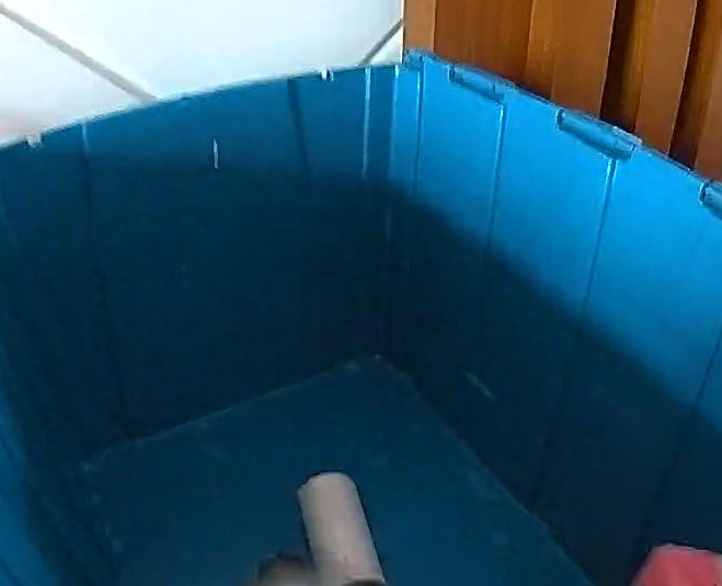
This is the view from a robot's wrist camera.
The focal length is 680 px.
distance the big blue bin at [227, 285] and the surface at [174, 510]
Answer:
~19.2 cm.
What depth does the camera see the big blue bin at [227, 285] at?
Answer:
~56.0 cm.
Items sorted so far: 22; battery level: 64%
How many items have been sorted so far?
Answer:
22 items
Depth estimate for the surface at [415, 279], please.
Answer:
~59.8 cm.
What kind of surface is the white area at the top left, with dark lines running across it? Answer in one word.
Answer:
Tile
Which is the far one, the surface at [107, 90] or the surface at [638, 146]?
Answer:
The surface at [107, 90].
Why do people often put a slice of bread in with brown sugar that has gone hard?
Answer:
The sugar takes up moisture from the bread and becomes soft again.
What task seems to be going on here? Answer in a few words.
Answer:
Picking up or dropping a cardboard-like tube
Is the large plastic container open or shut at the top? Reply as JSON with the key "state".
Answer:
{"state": "open"}
